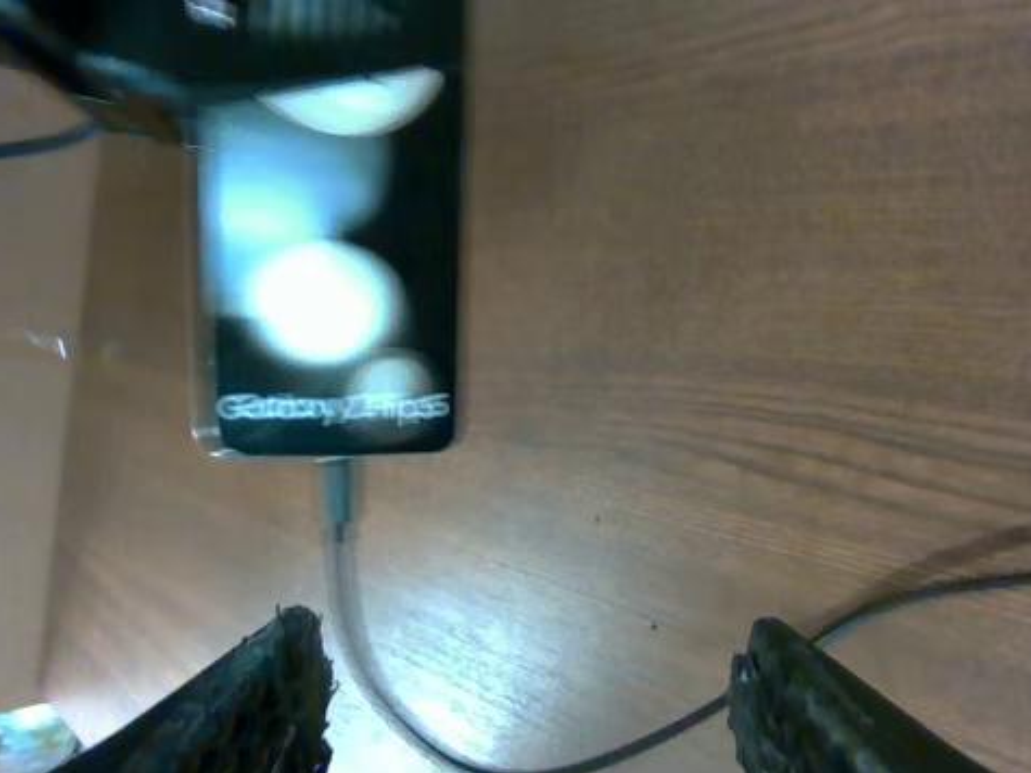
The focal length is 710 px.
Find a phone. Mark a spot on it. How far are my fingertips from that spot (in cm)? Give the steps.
Where the fingertips would meet: pixel (537, 647), depth ≈ 9.5 cm
Phone: pixel (331, 155), depth ≈ 18.8 cm
Forward = object depth - fingertip depth = 18.8 - 9.5 = 9.3 cm
Right of the fingertips ≈ -5.5 cm
Down from the fingertips ≈ -9.7 cm
Distance = √(forward² + right² + down²) = √(9.3² + (-5.5)² + (-9.7)²) = 14.5 cm
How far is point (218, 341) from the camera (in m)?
0.193
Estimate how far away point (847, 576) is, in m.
0.250
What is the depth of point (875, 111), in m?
0.257
